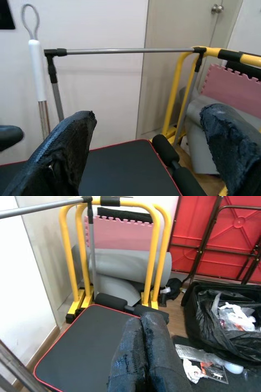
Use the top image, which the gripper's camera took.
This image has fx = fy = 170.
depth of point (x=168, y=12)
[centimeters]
82.2 centimeters or so.
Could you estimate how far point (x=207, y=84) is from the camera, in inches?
About 47.0 inches.
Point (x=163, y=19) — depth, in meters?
The depth is 0.827 meters.
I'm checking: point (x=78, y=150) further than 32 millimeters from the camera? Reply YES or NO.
YES
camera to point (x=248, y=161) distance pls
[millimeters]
It's about 62 millimeters away.
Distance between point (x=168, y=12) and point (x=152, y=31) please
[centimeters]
Best guess: 12.5 centimeters.
